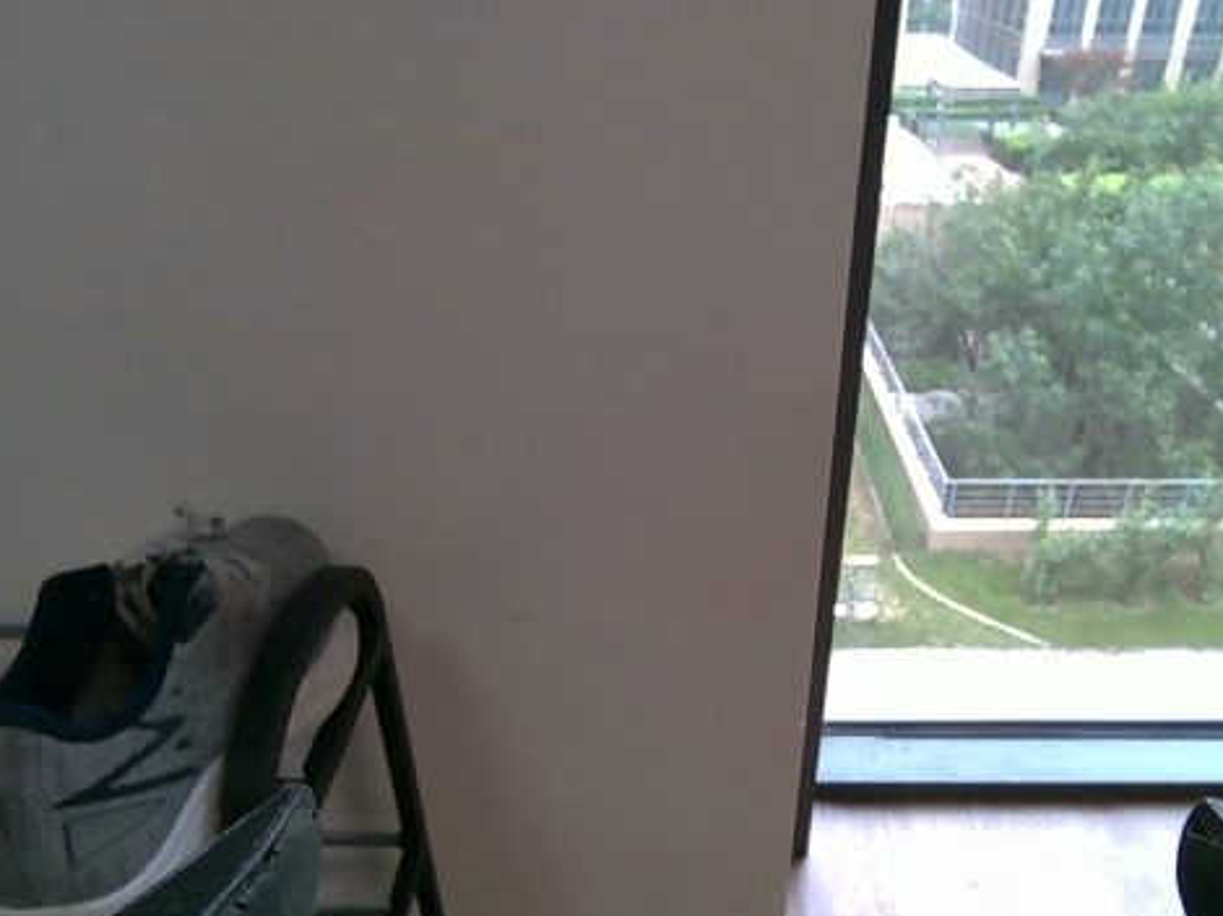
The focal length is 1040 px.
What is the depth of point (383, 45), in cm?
43.6
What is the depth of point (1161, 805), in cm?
115.9
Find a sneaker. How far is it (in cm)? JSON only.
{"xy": [74, 787], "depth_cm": 33.0}
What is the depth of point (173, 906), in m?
0.080
